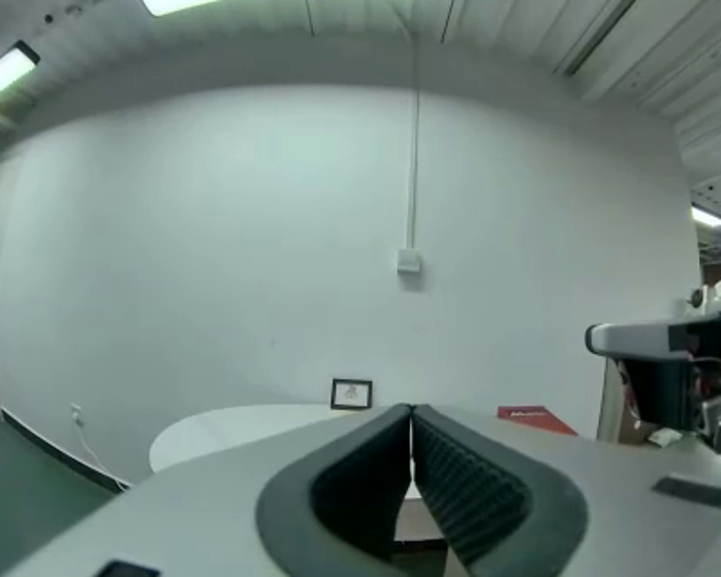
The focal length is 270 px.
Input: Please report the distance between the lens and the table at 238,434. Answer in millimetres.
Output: 735
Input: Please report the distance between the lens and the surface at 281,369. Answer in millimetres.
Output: 1058
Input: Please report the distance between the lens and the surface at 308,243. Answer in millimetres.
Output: 1085
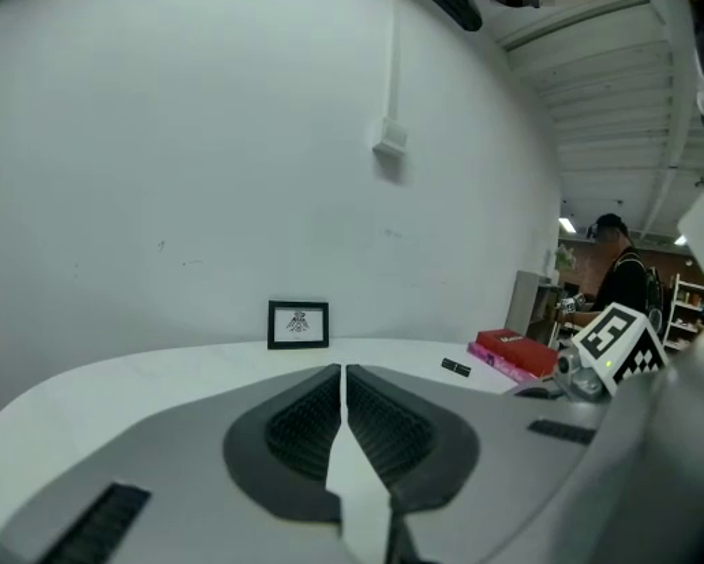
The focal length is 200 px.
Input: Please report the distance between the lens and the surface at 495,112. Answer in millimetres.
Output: 731
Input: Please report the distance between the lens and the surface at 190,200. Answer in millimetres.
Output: 346
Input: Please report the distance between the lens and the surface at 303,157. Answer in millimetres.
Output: 432
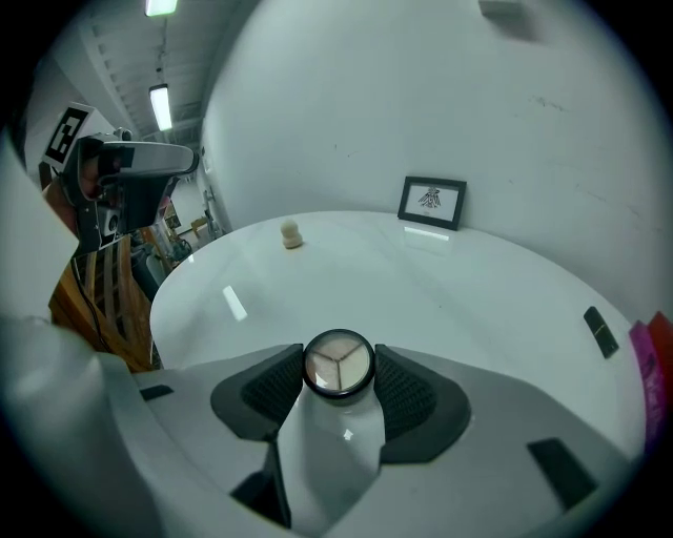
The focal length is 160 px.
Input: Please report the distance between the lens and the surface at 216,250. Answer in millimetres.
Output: 369
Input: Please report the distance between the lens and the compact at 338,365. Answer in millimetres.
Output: 91
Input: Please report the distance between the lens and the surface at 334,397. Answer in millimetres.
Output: 80
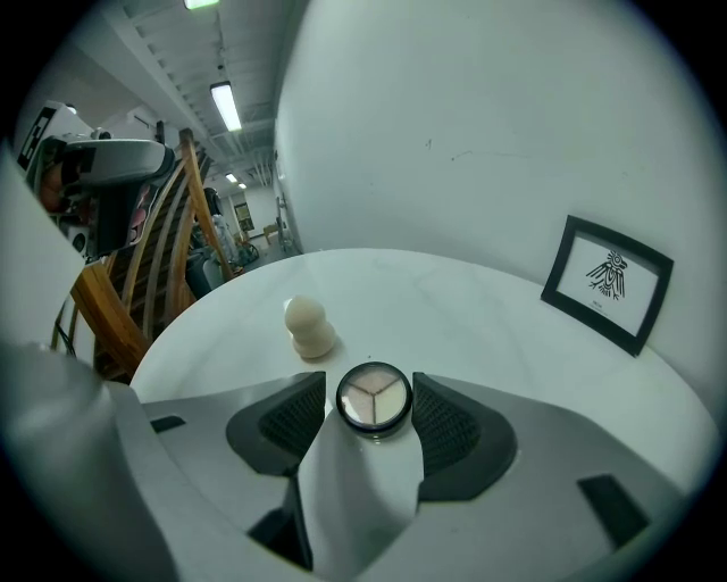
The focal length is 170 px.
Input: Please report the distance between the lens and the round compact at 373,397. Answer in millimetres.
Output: 96
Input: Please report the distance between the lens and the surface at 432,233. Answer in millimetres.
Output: 355
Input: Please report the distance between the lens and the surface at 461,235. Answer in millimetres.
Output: 291
